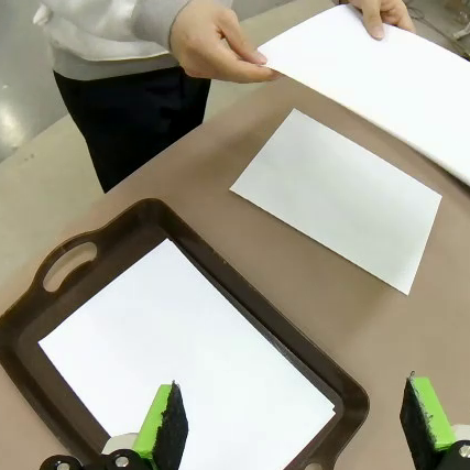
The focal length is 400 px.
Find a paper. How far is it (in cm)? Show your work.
Location: (312, 176)
Opposite edges: (262, 148), (424, 244)
Apparent size = √((424 - 262)² + (244 - 148)²) = 188 px
Physical size ≈ 29.6 cm
Depth = focal length × physical size / apparent size = 400 × 29.6 / 188 = 63.0 cm
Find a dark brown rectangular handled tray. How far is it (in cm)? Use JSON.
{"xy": [148, 222], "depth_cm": 49.6}
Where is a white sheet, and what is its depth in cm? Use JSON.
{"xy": [157, 327], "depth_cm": 45.3}
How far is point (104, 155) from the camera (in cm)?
67.4
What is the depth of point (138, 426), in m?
0.405
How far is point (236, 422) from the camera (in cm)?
43.5
